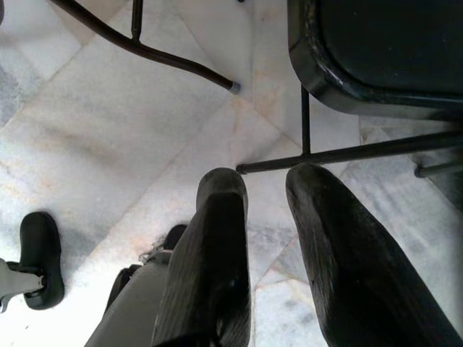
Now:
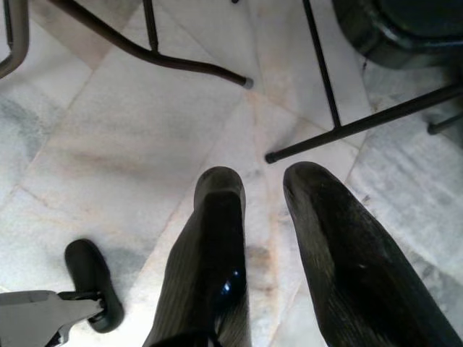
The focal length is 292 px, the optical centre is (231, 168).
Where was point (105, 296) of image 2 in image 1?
[48, 274]
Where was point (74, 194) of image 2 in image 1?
[39, 167]
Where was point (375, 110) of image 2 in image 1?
[363, 140]
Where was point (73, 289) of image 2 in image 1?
[18, 261]
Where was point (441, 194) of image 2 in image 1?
[414, 241]
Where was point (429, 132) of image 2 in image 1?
[416, 174]
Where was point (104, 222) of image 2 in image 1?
[62, 200]
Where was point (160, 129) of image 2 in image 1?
[137, 119]
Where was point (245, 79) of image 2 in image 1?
[232, 84]
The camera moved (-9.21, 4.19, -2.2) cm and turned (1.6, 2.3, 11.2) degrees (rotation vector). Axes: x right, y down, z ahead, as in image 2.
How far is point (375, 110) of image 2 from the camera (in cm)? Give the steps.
Match in image 1: (363, 140)
Lens distortion: small
With the camera's turn undone = (363, 140) rotated by (-1.6, -2.3, -11.2) degrees = (342, 125)
Shift in x = 342 − 375 = -33 px
Pixels from centre = 342 − 231 = 111 px
Depth = (focal length × move right − pixels from centre × move ahead) / shift = (292 × (-9.21) − 111 × (-2.2)) / (-33) = (-2689.32 − (-244.2)) / (-33) = -2445.12 / (-33) = 74.1 cm
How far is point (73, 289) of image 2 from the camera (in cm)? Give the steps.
Match in image 1: (18, 261)
Lens distortion: small
With the camera's turn undone = (18, 261) rotated by (-1.6, -2.3, -11.2) degrees = (21, 316)
Shift in x = 21 − 73 = -52 px
Pixels from centre = 21 − 231 = -210 px
Depth = (focal length × move right − pixels from centre × move ahead) / shift = (292 × (-9.21) − (-210) × (-2.2)) / (-52) = (-2689.32 − 462) / (-52) = -3151.32 / (-52) = 60.6 cm
